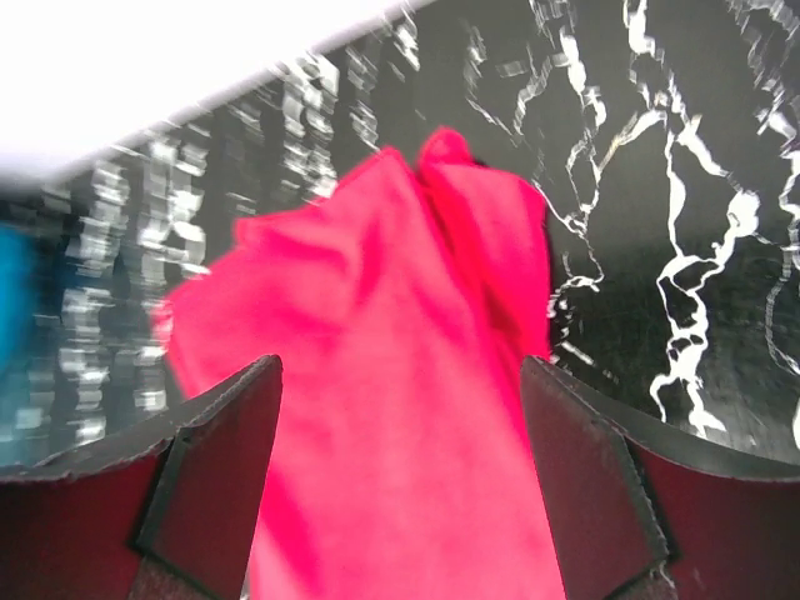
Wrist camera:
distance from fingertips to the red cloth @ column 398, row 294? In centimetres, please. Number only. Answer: 10.8
